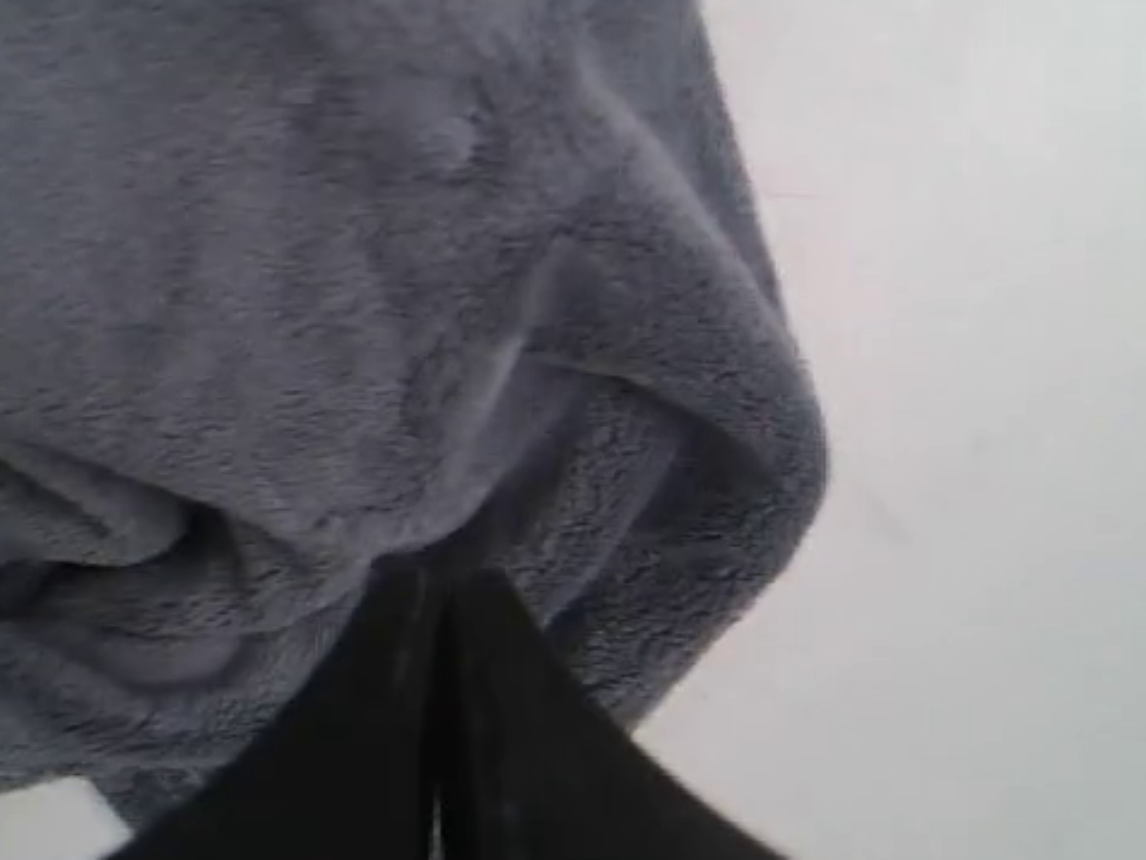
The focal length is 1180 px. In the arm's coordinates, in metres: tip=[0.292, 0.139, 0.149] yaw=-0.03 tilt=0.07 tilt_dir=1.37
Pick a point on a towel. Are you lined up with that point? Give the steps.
Towel: pixel (174, 239)
Where the gripper would land: (423, 456)
Error right in the picture ~ -0.040 m
Error up in the picture ~ 0.036 m
Picture right, in the arm's axes = (cos(yaw), sin(yaw)) = (cos(-0.03), sin(-0.03)) = (1.000, -0.030)
Picture up, in the arm's axes = (-sin(yaw), cos(yaw)) = (0.030, 1.000)
Move = error right * picture right + error up * picture up = -0.040 * (1.000, -0.030) + 0.036 * (0.030, 1.000) = (-0.039, 0.037) m
New position = tip + move = (0.292, 0.139) + (-0.039, 0.037) = (0.253, 0.176) m
Distance to move = sqrt((-0.039)**2 + 0.037**2) = 0.054 m
Lined up (within 0.02 m)? 0.054 >= 0.02, so no
